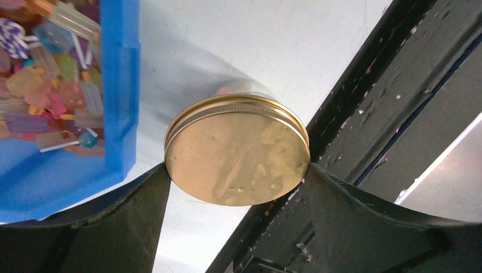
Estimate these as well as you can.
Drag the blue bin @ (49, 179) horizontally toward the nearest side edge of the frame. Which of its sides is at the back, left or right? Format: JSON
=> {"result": "right"}
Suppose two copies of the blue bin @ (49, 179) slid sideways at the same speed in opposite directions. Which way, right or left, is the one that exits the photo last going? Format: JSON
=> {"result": "right"}
